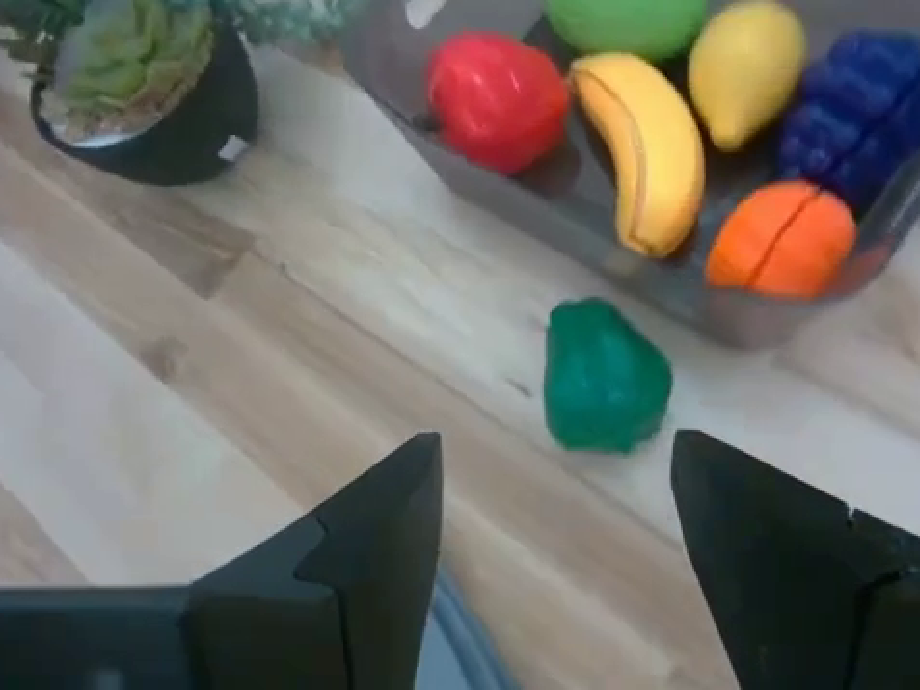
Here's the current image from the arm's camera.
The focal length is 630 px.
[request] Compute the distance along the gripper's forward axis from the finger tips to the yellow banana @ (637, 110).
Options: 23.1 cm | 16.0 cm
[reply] 16.0 cm
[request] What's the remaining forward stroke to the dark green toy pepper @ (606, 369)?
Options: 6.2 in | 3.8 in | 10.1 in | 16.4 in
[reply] 3.8 in
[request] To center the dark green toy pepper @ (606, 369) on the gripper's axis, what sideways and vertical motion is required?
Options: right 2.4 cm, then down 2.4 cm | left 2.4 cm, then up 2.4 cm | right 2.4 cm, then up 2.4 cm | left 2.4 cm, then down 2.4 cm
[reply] right 2.4 cm, then down 2.4 cm
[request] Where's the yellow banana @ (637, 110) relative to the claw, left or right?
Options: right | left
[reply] right
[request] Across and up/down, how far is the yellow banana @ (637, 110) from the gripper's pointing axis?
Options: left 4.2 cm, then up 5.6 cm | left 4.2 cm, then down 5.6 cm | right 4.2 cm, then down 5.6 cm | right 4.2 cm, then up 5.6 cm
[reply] right 4.2 cm, then up 5.6 cm
